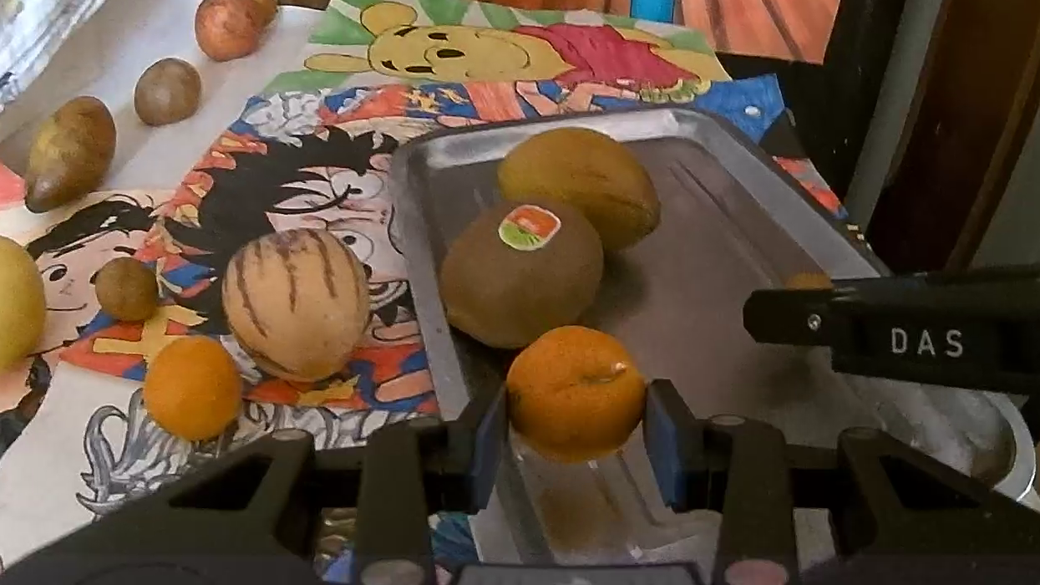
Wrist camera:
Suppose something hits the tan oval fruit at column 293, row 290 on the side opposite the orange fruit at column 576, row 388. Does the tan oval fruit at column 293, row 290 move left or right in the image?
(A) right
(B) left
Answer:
A
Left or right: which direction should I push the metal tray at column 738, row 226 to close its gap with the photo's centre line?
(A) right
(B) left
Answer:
B
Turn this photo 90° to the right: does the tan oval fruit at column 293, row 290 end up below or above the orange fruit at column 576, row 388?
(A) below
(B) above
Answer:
B
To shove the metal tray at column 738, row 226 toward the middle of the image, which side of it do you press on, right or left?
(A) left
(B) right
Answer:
B
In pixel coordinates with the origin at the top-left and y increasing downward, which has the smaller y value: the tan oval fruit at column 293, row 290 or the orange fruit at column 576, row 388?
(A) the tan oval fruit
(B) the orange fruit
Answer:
A
